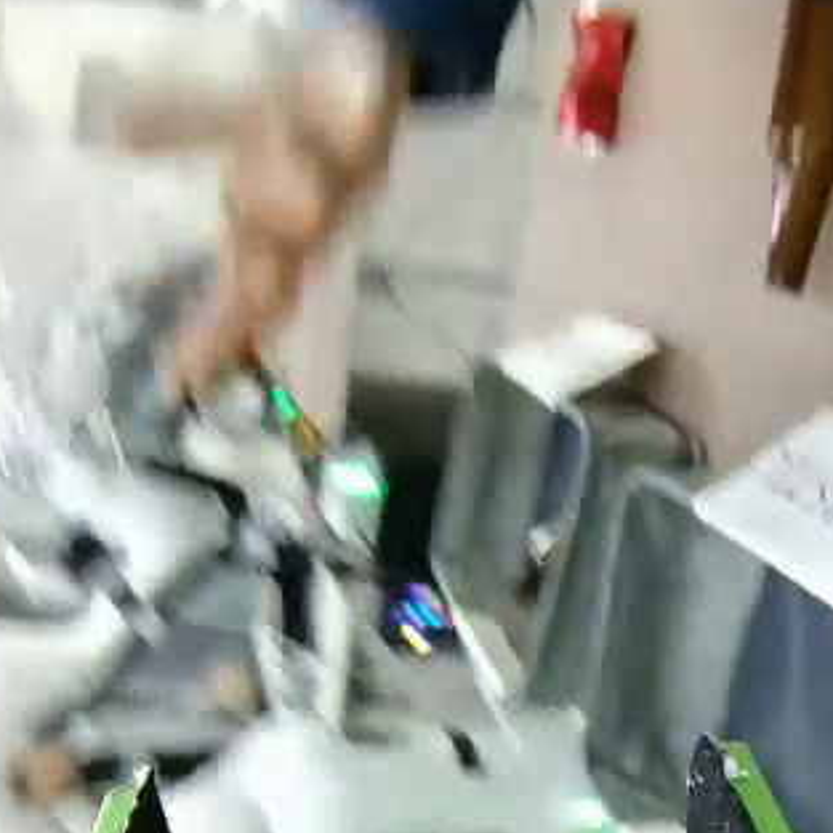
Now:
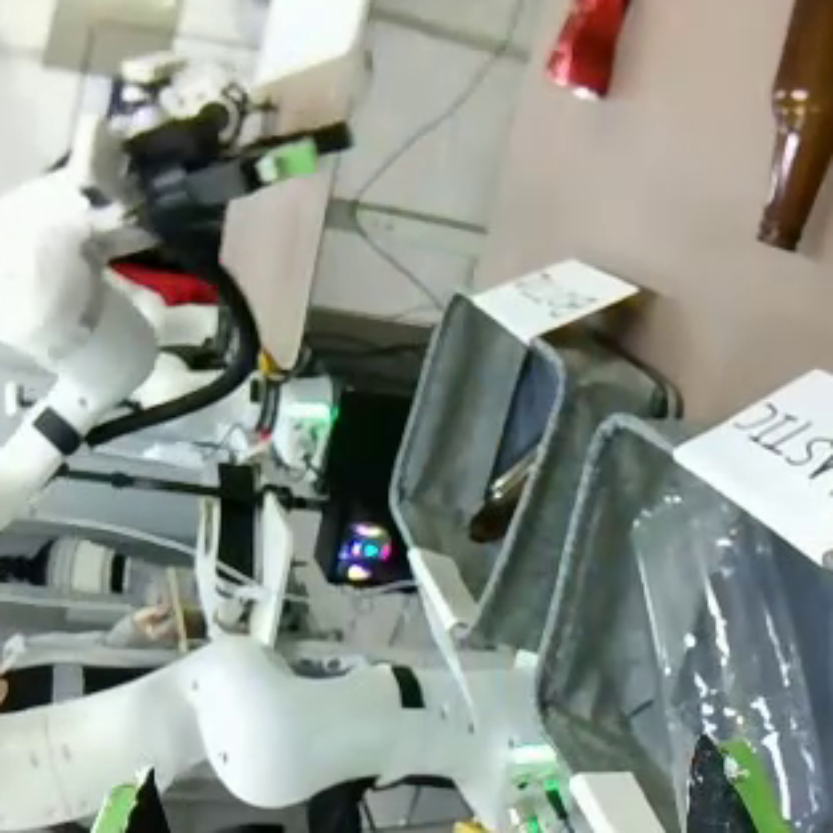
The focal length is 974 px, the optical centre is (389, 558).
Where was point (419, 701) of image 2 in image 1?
[476, 765]
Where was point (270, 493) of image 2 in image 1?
[327, 569]
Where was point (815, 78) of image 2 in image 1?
[809, 116]
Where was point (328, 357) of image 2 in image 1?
[374, 430]
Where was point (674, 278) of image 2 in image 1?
[689, 327]
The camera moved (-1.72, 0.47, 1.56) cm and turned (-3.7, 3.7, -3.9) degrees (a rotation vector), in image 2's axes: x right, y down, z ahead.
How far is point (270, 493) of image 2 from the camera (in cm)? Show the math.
Match in image 1: (327, 569)
Lens distortion: small
Corrected for the turn = (327, 569) rotated by (3.7, -3.7, 3.9) degrees = (265, 500)
Parallax in y = 500 - 493 = 7 px, too small to triangulate
Depth ≈ 213.4 cm
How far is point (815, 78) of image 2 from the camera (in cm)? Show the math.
Match in image 1: (809, 116)
Lens distortion: too large to triangulate
Depth ≈ 46.2 cm
